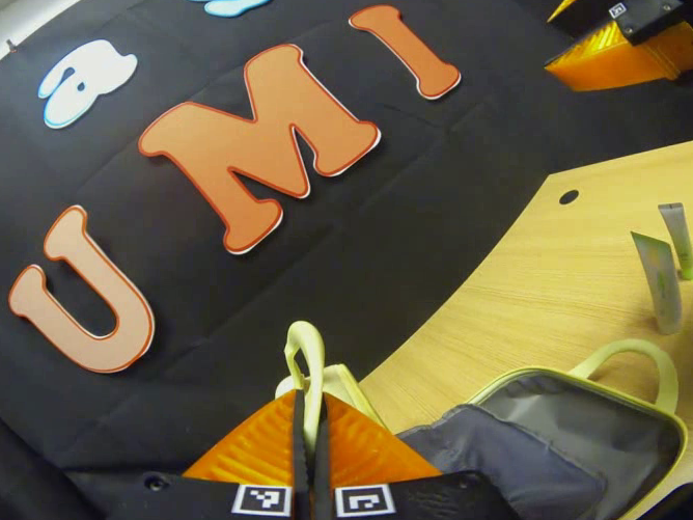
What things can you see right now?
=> I can see my orange gripper fingers, another orange gripper, an open bag, two tubes, a wooden table and big cut-out letters on a black backdrop.
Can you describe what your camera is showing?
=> My gripper is holding part of a pale yellow-green item beside an open grey-lined bag on a wooden table, with large orange letters on a black backdrop behind.
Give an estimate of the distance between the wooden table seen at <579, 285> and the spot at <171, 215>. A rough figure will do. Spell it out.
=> seven hundred sixty-seven millimetres
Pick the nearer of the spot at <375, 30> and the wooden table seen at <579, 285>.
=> the wooden table seen at <579, 285>
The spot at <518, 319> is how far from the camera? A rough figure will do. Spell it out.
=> five hundred sixty-two millimetres
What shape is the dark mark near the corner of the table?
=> It is a small oval.
